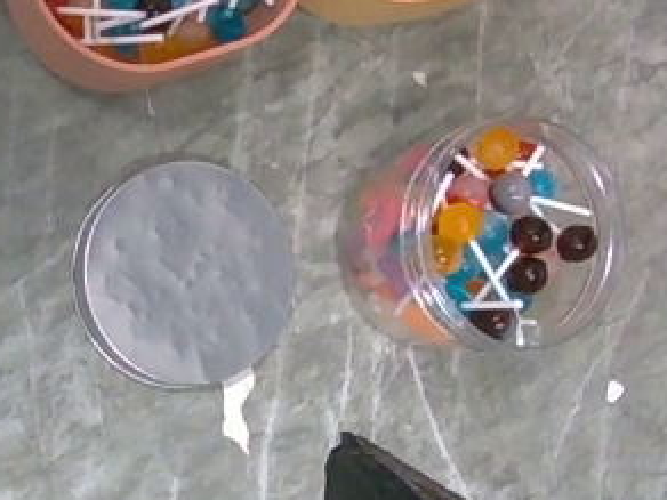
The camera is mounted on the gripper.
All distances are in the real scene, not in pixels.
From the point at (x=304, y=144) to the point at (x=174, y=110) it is 2.2in.
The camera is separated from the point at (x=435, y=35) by 17.0in.
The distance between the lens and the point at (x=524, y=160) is 15.1in.
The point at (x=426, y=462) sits 16.3in from the camera.
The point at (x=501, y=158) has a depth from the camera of 14.7in.
